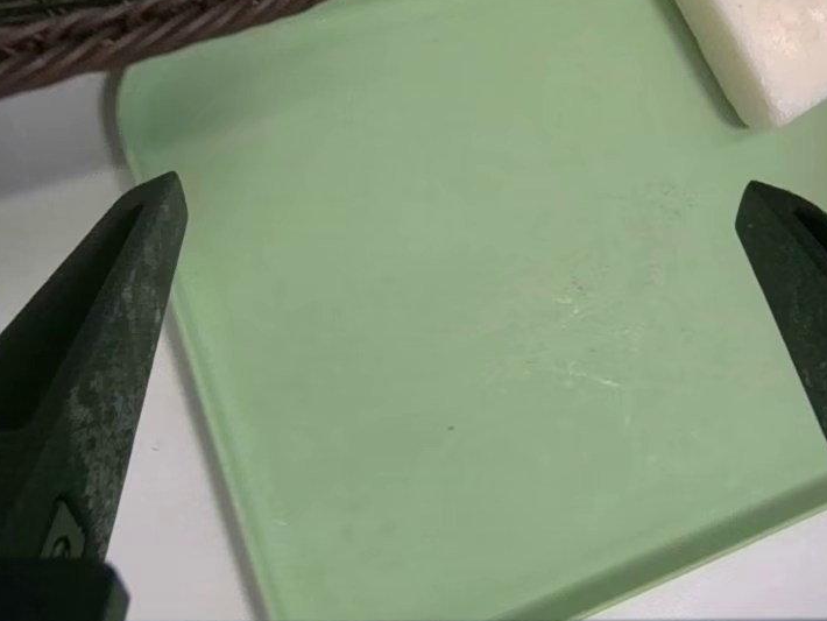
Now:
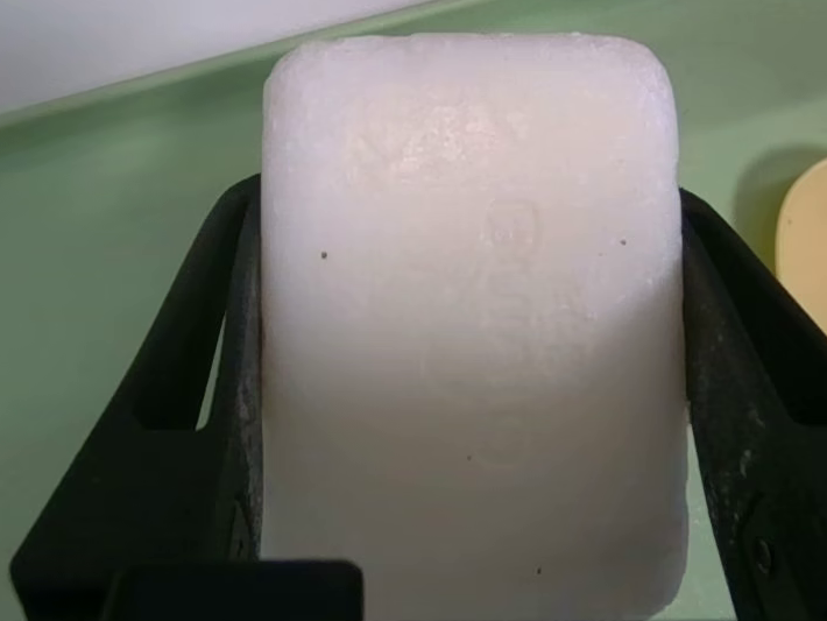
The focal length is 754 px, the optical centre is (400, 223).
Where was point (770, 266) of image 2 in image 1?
out of view
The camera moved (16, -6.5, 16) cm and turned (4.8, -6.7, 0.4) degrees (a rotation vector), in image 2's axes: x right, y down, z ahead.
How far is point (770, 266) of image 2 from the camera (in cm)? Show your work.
Same point in image 1: out of view, so can't triangulate
Depth by eye ≈ 16.8 cm
